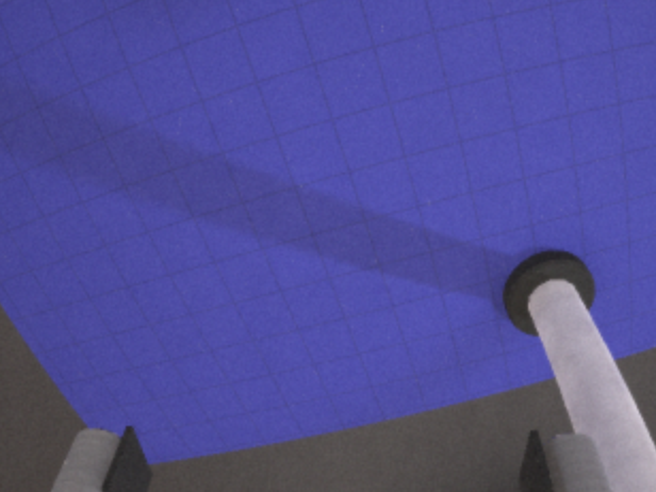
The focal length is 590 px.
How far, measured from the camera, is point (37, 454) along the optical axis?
72.66 inches

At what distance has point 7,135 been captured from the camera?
46.9 centimetres

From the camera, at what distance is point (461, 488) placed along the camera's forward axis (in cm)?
186.7

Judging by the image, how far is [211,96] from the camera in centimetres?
45.3

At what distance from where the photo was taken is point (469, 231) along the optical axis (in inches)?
20.00

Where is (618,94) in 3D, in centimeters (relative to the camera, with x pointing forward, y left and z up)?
(43.9, -24.2, 12.9)

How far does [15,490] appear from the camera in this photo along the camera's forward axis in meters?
1.98

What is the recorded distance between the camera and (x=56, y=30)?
0.42m

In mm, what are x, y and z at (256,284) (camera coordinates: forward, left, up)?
(541, 66, -35)

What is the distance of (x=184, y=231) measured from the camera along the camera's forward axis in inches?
20.26

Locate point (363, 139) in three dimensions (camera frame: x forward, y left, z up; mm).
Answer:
(469, -28, 86)

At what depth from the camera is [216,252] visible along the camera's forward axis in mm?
525
